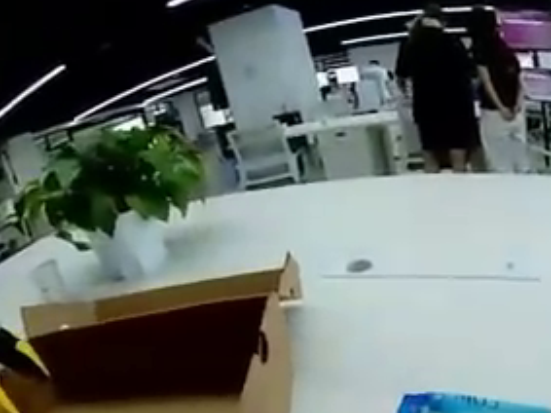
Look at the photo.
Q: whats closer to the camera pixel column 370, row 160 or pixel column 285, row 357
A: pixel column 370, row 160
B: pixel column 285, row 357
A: B: pixel column 285, row 357
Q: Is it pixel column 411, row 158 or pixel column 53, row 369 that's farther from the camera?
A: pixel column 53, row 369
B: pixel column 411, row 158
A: B: pixel column 411, row 158
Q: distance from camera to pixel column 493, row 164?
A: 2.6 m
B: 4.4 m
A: A: 2.6 m
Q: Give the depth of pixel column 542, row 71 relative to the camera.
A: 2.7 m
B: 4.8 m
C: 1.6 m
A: A: 2.7 m
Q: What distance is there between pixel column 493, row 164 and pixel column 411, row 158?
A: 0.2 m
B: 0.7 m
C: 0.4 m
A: B: 0.7 m
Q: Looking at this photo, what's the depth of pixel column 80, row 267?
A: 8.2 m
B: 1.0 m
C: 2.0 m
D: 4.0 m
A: B: 1.0 m
